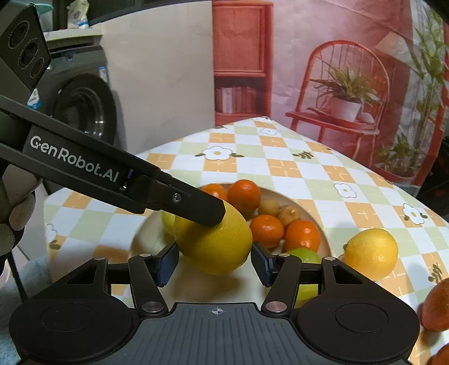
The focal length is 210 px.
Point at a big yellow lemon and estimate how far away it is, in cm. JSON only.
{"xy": [217, 250], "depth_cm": 12.0}
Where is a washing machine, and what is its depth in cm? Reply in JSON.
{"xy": [73, 93], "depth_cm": 70.7}
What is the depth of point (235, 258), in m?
0.125
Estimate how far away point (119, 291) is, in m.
0.169
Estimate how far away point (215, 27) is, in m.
0.549
